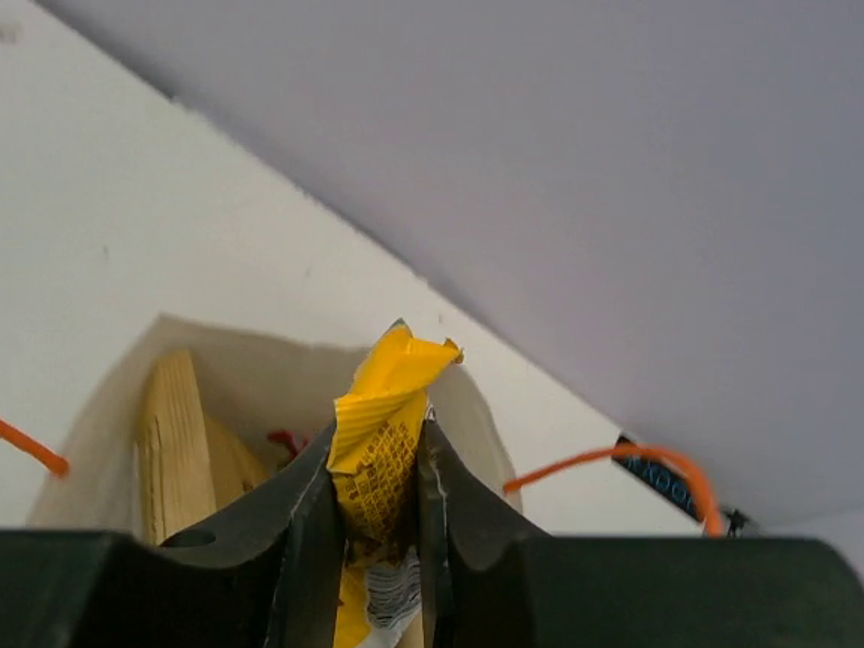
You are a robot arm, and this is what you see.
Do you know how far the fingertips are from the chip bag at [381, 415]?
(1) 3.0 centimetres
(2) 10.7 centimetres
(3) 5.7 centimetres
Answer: (1) 3.0 centimetres
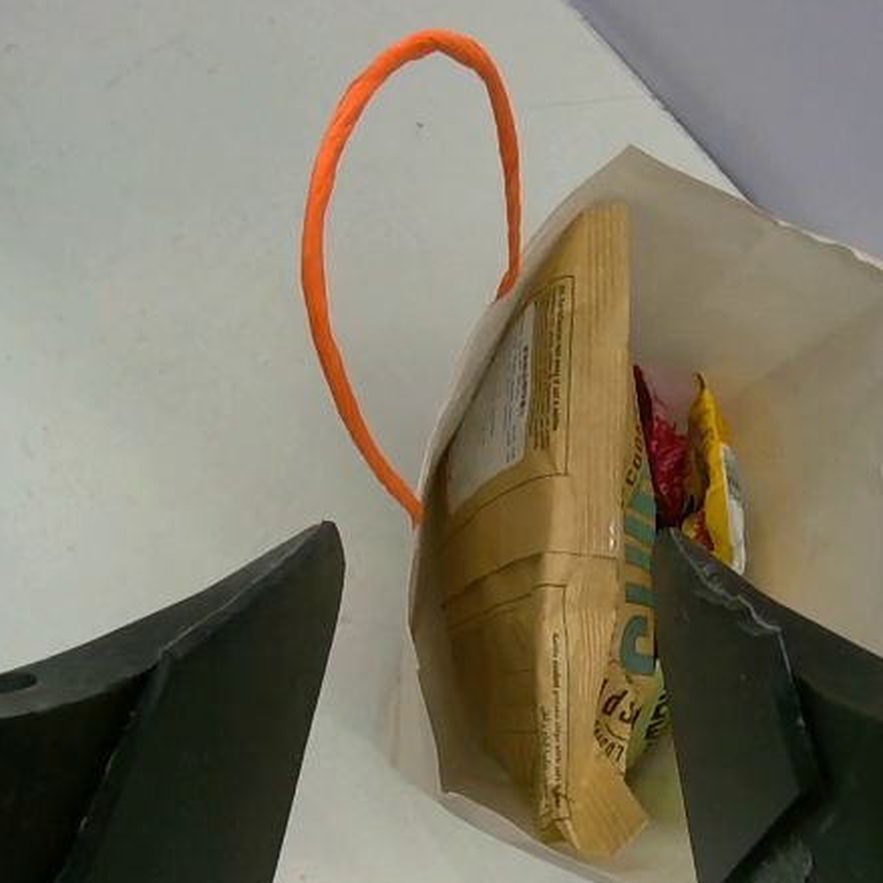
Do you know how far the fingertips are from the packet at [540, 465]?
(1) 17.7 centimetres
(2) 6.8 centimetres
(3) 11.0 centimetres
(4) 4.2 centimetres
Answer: (3) 11.0 centimetres
